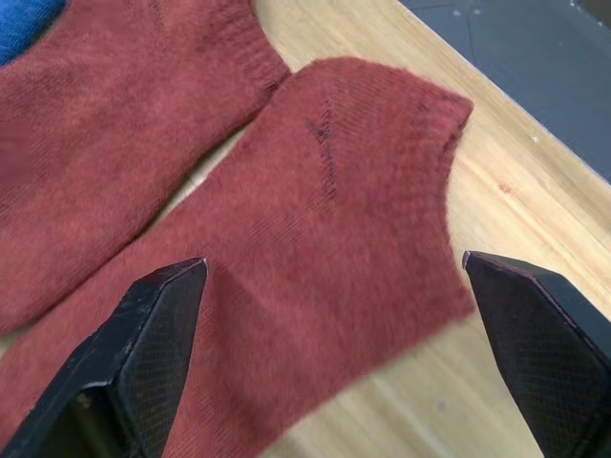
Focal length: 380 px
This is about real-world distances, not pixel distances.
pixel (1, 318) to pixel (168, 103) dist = 8.9 cm.
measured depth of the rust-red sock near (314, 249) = 11.9 cm.
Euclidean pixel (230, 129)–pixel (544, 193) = 11.1 cm.
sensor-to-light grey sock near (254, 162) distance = Light grey sock not visible.
